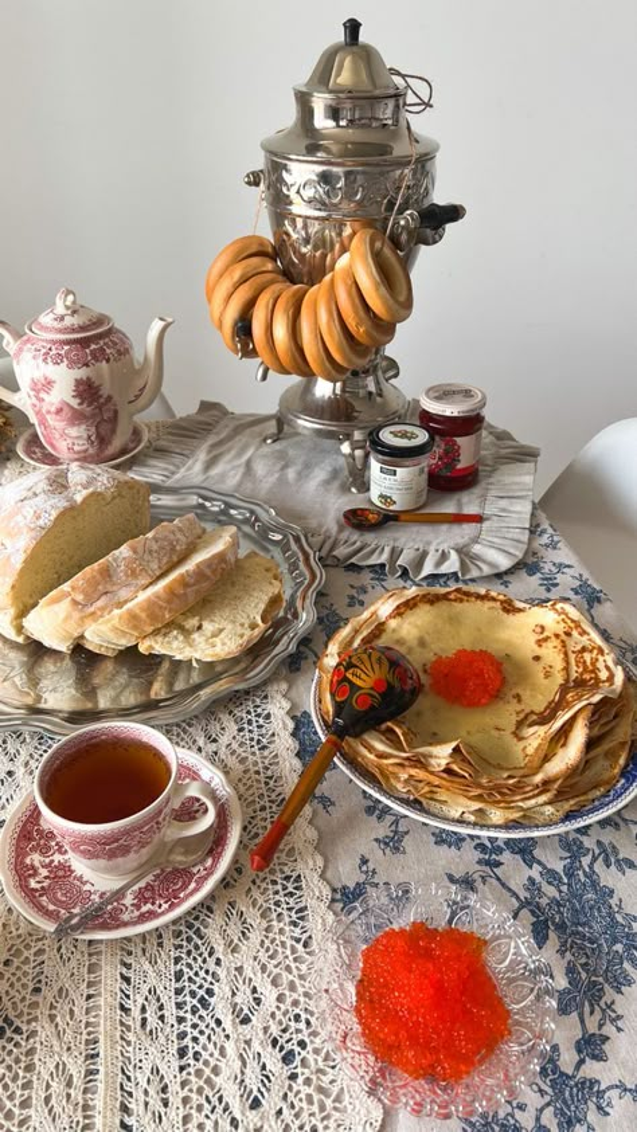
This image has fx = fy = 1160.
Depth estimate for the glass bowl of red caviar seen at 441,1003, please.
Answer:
64.3cm.
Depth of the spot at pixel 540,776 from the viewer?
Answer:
72.3cm.
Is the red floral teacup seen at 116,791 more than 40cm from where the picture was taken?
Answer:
Yes.
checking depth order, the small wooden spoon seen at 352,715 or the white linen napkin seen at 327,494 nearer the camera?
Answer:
The small wooden spoon.
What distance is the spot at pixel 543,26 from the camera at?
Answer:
158.4cm.
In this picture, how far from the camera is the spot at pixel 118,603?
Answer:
90.1cm.
